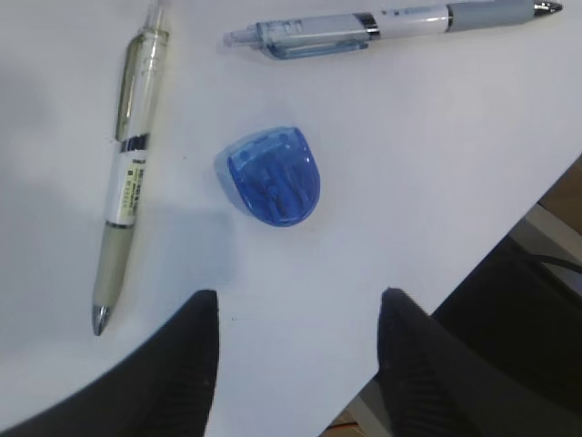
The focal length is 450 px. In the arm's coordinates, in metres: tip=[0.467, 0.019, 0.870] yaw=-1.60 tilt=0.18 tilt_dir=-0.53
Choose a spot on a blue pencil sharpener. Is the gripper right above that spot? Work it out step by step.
Blue pencil sharpener: at (274, 177)
Where the gripper would land: (279, 227)
Error right in the picture ≈ -0.004 m
Error up in the picture ≈ 0.026 m
Picture right, in the arm's axes = (cos(yaw), sin(yaw)) = (cos(-1.60), sin(-1.60)) = (-0.029, -1.000)
Picture up, in the arm's axes = (-sin(yaw), cos(yaw)) = (1.000, -0.029)
Move = error right · picture right + error up · picture up = -0.004 · (-0.029, -1.000) + 0.026 · (1.000, -0.029) = (0.026, 0.003) m
New position = tip + move = (0.467, 0.019) + (0.026, 0.003) = (0.493, 0.022) m
Distance to move = √(0.026² + 0.003²) = 0.026 m
Lined up (within 0.02 m)? 0.026 ≥ 0.02, so no
